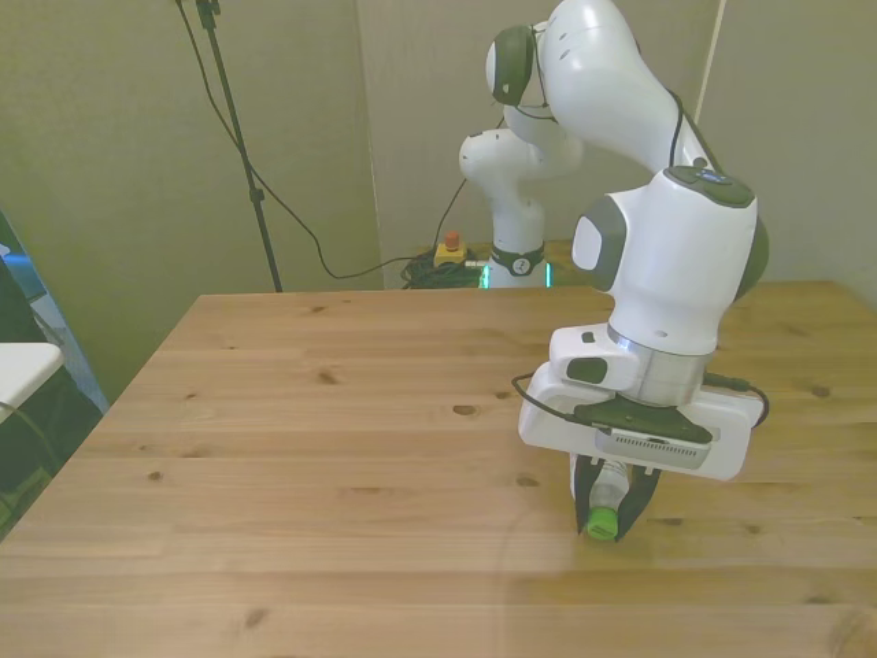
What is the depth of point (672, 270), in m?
0.394
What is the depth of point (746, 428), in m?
0.454
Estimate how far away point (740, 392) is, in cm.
45.8
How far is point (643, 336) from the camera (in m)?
0.420
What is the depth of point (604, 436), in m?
0.478
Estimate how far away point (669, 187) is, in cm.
39.7
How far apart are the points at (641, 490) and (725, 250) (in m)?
0.239
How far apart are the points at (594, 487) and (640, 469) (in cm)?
4.6
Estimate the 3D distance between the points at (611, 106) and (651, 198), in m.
0.216
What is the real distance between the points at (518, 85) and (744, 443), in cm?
52.8
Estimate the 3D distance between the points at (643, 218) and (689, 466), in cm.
22.5
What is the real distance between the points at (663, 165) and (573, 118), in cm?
11.2
